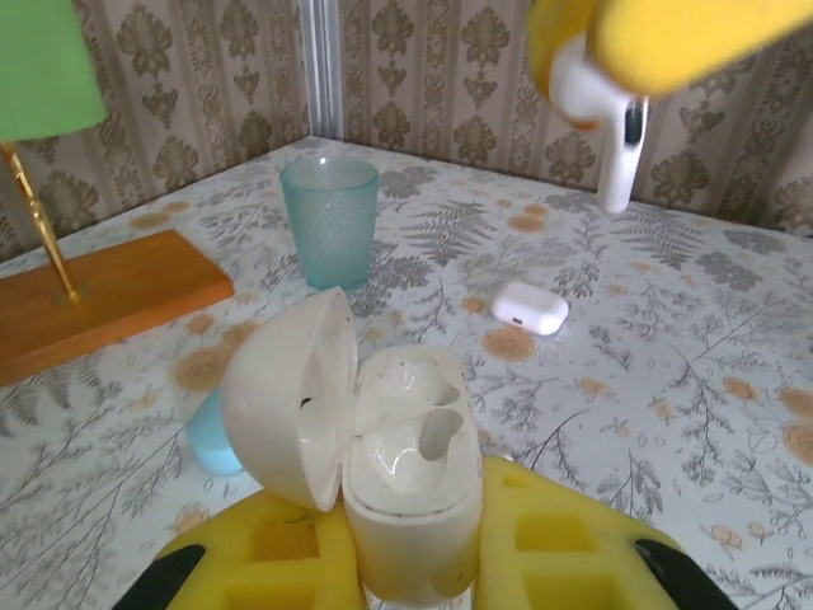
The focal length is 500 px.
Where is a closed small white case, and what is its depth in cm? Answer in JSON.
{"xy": [530, 308], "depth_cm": 38.6}
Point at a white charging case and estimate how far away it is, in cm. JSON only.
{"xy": [412, 489], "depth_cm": 6.6}
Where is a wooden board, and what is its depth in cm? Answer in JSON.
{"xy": [102, 299], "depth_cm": 38.3}
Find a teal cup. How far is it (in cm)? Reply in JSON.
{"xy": [328, 224], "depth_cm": 37.8}
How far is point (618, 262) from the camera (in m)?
0.488
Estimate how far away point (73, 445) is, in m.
0.289
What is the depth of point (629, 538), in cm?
6.2
